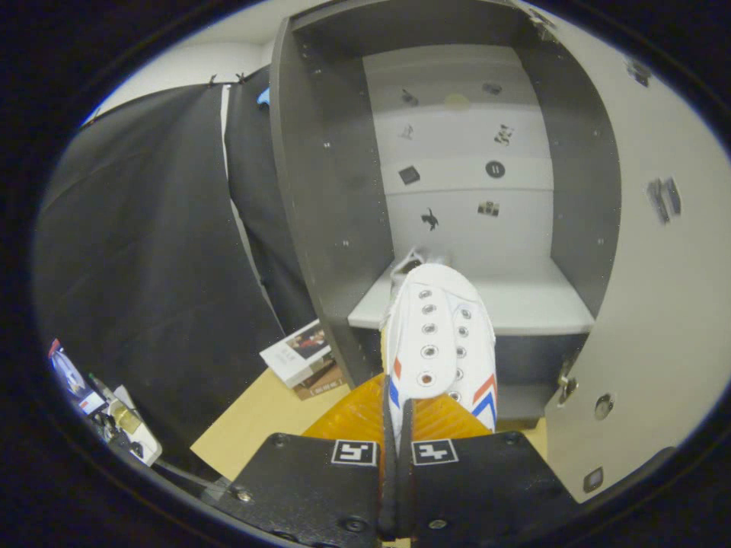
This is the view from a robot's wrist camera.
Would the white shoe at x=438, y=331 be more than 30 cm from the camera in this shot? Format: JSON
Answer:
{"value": false}
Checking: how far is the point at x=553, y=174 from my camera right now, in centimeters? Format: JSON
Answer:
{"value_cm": 34.2}
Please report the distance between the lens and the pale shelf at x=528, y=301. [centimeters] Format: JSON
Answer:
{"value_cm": 29.5}
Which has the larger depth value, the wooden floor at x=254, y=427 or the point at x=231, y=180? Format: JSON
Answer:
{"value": "point at x=231, y=180"}
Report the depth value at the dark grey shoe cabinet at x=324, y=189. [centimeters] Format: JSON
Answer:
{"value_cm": 29.6}
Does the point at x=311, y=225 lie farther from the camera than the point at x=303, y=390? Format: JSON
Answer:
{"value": false}
